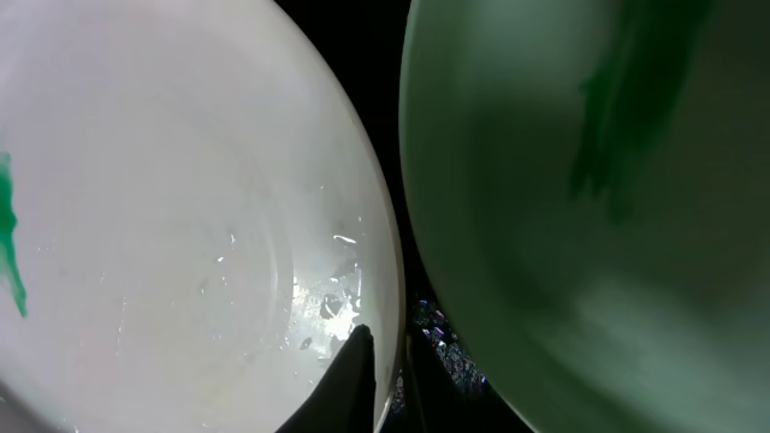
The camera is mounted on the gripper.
Please tell me the depth of the white plate at column 182, row 217 as seen from the camera.
A: 11 centimetres B: 7 centimetres
A
Before approaching the white plate at column 182, row 217, how far must I move horizontally and vertically to be lined up?
A: 6 centimetres left, then 2 centimetres down B: 6 centimetres right, then 2 centimetres up C: 6 centimetres right, then 2 centimetres down D: 6 centimetres left, then 2 centimetres up
D
